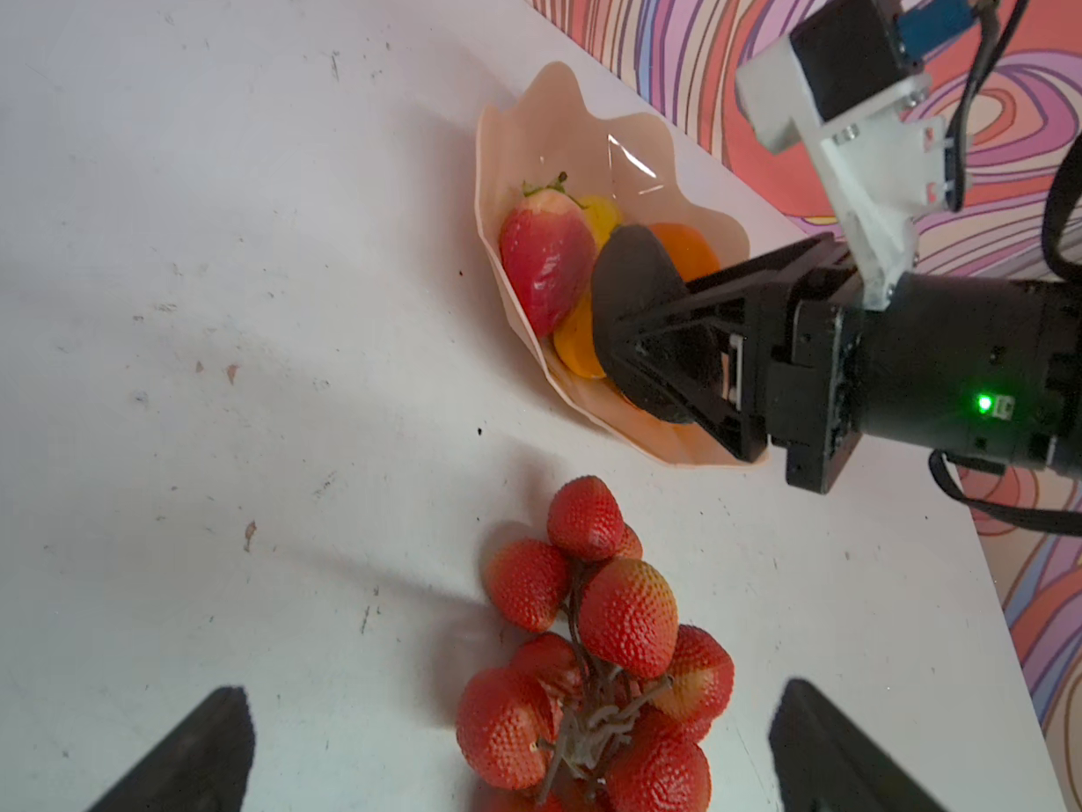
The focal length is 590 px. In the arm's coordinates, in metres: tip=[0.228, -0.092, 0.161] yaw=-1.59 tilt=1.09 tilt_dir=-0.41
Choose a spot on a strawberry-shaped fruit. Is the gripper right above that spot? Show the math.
Strawberry-shaped fruit: at (630, 618)
Going straight down, the gripper lands at: (229, 733)
Error right in the picture ≈ 0.113 m
Error up in the picture ≈ 0.033 m
Picture right, in the arm's axes = (cos(yaw), sin(yaw)) = (cos(-1.59), sin(-1.59)) = (-0.019, -1.000)
Picture up, in the arm's axes = (-sin(yaw), cos(yaw)) = (1.000, -0.019)
Move = error right × picture right + error up × picture up = 0.113 × (-0.019, -1.000) + 0.033 × (1.000, -0.019) = (0.031, -0.114) m
New position = tip + move = (0.228, -0.092) + (0.031, -0.114) = (0.259, -0.206) m
Distance to move = √(0.031² + (-0.114)²) = 0.118 m
Lined up (within 0.02 m)? 0.118 ≥ 0.02, so no
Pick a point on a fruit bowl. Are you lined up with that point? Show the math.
Fruit bowl: at (536, 141)
Going straight down, the gripper lands at: (229, 733)
Error right in the picture ≈ 0.110 m
Error up in the picture ≈ 0.301 m
Picture right, in the arm's axes = (cos(yaw), sin(yaw)) = (cos(-1.59), sin(-1.59)) = (-0.019, -1.000)
Picture up, in the arm's axes = (-sin(yaw), cos(yaw)) = (1.000, -0.019)
Move = error right × picture right + error up × picture up = 0.110 × (-0.019, -1.000) + 0.301 × (1.000, -0.019) = (0.299, -0.116) m
New position = tip + move = (0.228, -0.092) + (0.299, -0.116) = (0.527, -0.208) m
Distance to move = √(0.299² + (-0.116)²) = 0.321 m
Lined up (within 0.02 m)? 0.321 ≥ 0.02, so no
